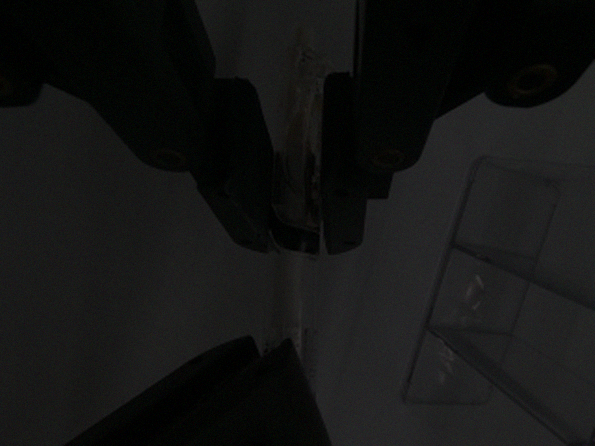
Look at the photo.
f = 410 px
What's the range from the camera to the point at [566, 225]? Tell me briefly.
The camera depth at the point at [566, 225] is 127 millimetres.

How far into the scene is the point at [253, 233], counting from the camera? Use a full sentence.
Looking through the camera, the point at [253, 233] is about 94 millimetres away.

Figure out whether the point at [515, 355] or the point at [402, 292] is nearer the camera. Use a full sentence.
Of the point at [402, 292] and the point at [515, 355], the lower depth value goes to the point at [515, 355].

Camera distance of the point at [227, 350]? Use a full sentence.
The point at [227, 350] appears at a camera distance of 86 millimetres.

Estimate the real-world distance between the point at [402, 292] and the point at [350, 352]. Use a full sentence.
The distance separating the point at [402, 292] and the point at [350, 352] is roughly 36 millimetres.

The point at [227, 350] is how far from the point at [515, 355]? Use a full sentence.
The straight-line distance between the point at [515, 355] and the point at [227, 350] is 107 millimetres.

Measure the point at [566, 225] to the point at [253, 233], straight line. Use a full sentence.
The point at [253, 233] lies at a distance from the point at [566, 225] of about 105 millimetres.

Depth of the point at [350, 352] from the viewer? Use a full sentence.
From the viewpoint of this photo, the point at [350, 352] is 185 millimetres away.

